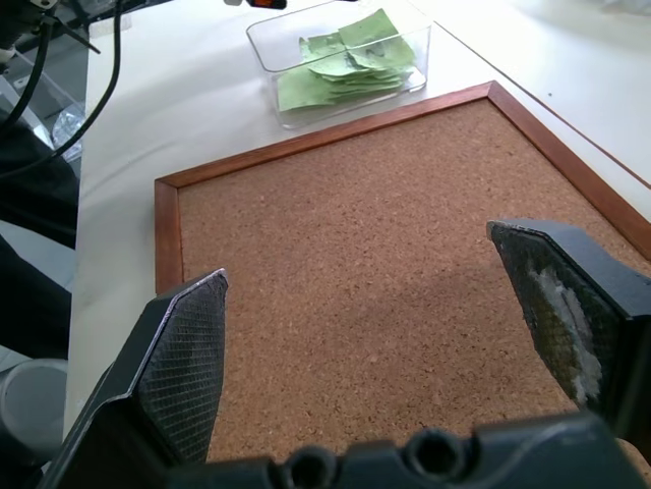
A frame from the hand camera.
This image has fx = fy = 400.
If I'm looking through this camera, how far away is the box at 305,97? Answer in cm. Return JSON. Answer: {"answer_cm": 36.4}
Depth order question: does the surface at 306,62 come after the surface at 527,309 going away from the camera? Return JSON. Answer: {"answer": true}
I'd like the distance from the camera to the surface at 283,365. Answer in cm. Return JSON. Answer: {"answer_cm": 20.6}
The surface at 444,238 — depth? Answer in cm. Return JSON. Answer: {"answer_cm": 24.7}
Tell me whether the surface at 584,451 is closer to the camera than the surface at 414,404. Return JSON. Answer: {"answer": true}
